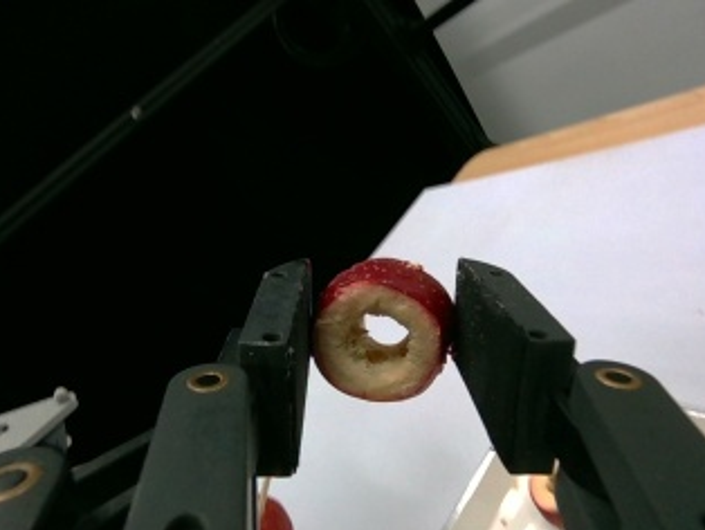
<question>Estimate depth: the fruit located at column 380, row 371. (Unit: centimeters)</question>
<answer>Around 8.5 cm.</answer>
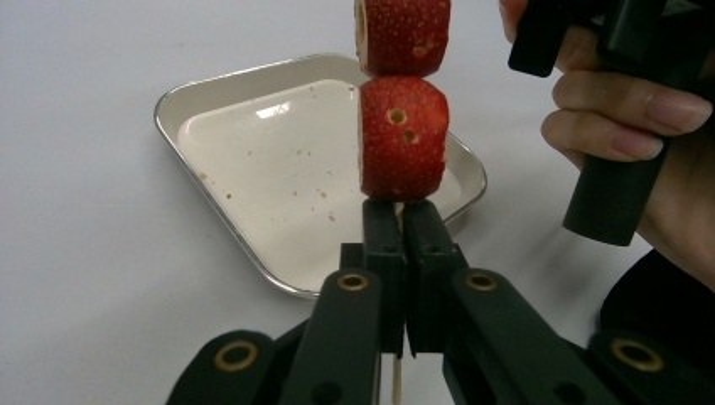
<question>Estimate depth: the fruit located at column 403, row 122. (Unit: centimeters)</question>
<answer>Around 8.7 cm.</answer>
